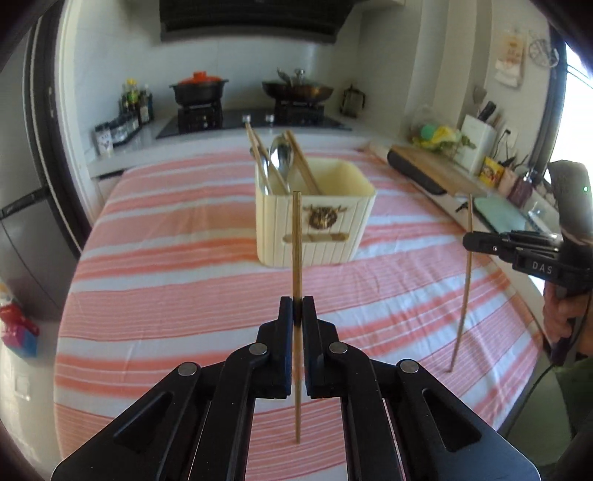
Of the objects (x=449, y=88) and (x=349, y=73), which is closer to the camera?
(x=449, y=88)

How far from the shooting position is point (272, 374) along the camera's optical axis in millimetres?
70

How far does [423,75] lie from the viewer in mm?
700

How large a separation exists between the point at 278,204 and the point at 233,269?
0.419 feet

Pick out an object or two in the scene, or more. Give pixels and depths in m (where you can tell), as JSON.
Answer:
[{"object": "table", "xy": [167, 296], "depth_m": 0.281}, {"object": "cream ribbed utensil holder", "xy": [315, 218], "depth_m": 0.290}, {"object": "wooden chopstick", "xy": [297, 241]}, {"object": "lidded pan", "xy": [297, 89], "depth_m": 0.741}, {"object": "cutting board", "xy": [437, 170], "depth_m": 0.580}, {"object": "black pot", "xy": [200, 89], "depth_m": 0.670}]

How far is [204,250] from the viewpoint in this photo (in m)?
0.350

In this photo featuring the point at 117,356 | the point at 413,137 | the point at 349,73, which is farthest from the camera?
the point at 349,73

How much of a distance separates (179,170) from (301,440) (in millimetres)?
647

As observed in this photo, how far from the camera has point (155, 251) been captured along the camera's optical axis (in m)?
0.335

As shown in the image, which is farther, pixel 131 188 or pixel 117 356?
pixel 131 188

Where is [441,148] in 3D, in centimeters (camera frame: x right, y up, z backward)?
(65.0, 42.5, -79.7)

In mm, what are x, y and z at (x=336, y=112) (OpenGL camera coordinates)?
(253, 797, -1199)

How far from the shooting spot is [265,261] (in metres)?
0.339

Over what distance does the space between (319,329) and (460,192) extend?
2.052 ft

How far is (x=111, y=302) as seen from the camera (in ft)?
0.827

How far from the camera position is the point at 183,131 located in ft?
2.227

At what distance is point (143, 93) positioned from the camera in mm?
731

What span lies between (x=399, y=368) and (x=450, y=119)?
45.41 inches
